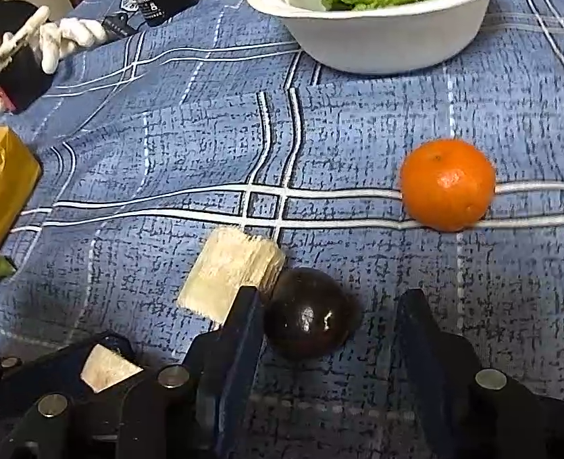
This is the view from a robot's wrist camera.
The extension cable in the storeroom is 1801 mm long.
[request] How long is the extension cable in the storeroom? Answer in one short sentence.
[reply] The extension cable is 1801 mm long.
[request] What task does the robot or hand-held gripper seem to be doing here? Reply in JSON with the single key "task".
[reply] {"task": "picking up the dark round object"}
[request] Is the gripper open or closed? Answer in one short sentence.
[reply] The gripper is open.
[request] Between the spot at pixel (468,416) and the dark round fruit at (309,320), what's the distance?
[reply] They're about 0.059 m apart.
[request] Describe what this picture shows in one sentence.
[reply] A gripper reaches around a dark, shiny round object on a blue plaid cloth, with a pale block, an orange citrus fruit and a white bowl holding something green nearby.
